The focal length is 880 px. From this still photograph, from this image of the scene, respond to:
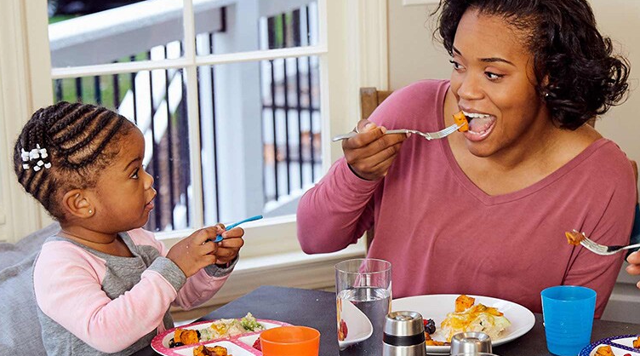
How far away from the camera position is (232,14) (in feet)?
8.30

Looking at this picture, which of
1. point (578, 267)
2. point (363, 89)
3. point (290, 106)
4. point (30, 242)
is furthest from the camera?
point (290, 106)

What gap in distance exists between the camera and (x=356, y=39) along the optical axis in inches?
99.1

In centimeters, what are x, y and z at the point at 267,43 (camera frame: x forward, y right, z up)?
(258, -15, 40)

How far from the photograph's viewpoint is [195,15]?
244cm

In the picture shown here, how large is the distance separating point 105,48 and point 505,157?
1152 mm

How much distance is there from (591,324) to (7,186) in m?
1.42

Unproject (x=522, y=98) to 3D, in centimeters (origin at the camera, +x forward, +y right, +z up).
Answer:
(168, 38, 15)

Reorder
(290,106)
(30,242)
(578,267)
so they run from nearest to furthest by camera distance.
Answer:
(578,267), (30,242), (290,106)

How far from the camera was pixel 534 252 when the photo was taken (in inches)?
66.7

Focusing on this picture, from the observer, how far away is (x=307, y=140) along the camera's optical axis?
2856 mm

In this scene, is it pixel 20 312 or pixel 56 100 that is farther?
pixel 56 100

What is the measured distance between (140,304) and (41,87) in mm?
983

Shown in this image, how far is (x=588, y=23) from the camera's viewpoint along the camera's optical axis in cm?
171

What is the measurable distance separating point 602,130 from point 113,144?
1606 millimetres

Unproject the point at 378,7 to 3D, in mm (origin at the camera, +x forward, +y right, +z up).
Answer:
(2503, 165, 484)

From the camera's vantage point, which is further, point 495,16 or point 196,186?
point 196,186

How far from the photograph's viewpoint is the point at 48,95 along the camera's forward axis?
2.20 meters

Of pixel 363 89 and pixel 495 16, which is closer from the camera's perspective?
pixel 495 16

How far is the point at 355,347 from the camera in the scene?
48.6 inches

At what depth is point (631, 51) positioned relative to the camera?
2.53m

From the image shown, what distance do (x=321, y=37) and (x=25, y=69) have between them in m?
0.85

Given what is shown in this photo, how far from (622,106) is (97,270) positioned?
1.69m
